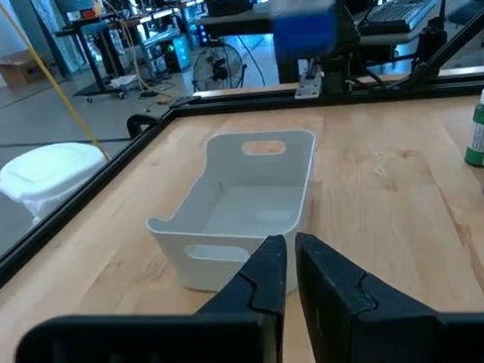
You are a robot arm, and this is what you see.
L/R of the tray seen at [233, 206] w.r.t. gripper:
left
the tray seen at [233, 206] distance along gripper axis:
12.2 in
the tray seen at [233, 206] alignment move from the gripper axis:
1.7 in to the left and 4.8 in down
